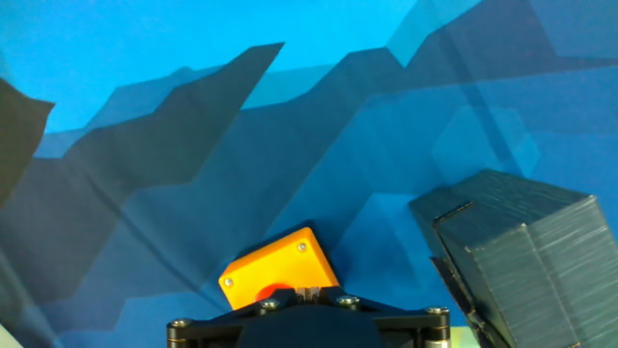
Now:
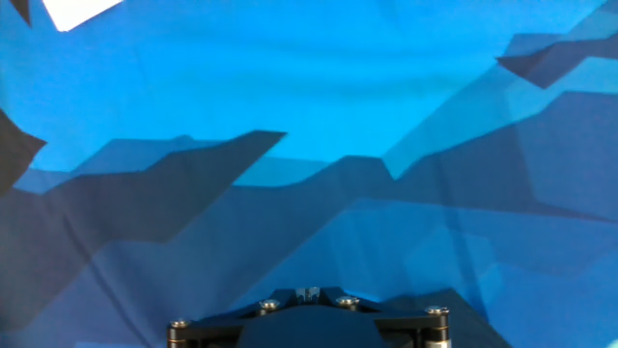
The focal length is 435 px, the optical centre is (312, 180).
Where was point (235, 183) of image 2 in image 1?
[242, 107]
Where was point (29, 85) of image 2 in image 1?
[27, 52]
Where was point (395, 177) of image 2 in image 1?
[404, 64]
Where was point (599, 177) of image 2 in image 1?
out of view
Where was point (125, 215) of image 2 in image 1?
[143, 161]
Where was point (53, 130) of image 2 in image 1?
[59, 88]
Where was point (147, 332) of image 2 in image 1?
[189, 273]
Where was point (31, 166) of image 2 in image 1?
[45, 132]
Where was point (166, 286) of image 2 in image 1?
[198, 224]
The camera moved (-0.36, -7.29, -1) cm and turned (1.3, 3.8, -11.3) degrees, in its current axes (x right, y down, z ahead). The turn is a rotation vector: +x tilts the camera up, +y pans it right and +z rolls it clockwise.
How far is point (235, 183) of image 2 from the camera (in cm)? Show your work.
In image 1: (242, 107)
Lens distortion: small
With the camera's turn undone = (242, 107) rotated by (-1.3, -3.8, 11.3) degrees = (227, 101)
Shift in y = 101 − 183 = -82 px
Pixels from centre = 101 − 180 = -79 px
Depth = (focal length × move down − pixels from centre × move ahead) / shift = (435 × (-7.29) − (-79) × (-1)) / (-82) = (-3171.15 − 79) / (-82) = -3250.15 / (-82) = 39.6 cm
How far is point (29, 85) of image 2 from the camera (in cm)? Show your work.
In image 1: (27, 52)
Lens distortion: small
With the camera's turn undone = (27, 52) rotated by (-1.3, -3.8, 11.3) degrees = (18, -1)
Shift in y = -1 − 85 = -86 px
Pixels from centre = -1 − 180 = -181 px
Depth = (focal length × move down − pixels from centre × move ahead) / shift = (435 × (-7.29) − (-181) × (-1)) / (-86) = (-3171.15 − 181) / (-86) = -3352.15 / (-86) = 39.0 cm
